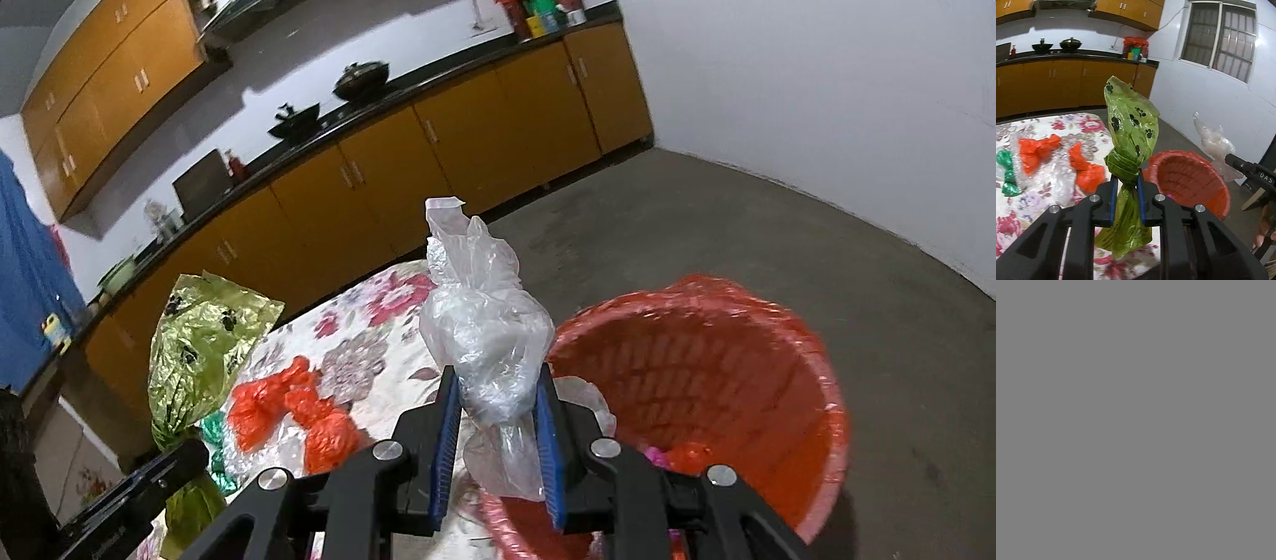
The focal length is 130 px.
The green bag at (1131, 129) has a depth from the camera of 0.11 metres.
Of the dark counter at (1063, 53) and the spot at pixel (1055, 105), the one sitting further away is the spot at pixel (1055, 105).
Of the spot at pixel (1041, 81) and the spot at pixel (1111, 32), the one with the larger depth is the spot at pixel (1111, 32).
The depth of the spot at pixel (1231, 104) is 1.13 metres.
Along the camera's viewing axis, the spot at pixel (1150, 36) is 1.84 metres out.
The straight-line distance between the spot at pixel (1111, 32) and the dark counter at (1063, 53) is 1.03 metres.
The depth of the spot at pixel (1067, 88) is 1.38 metres.
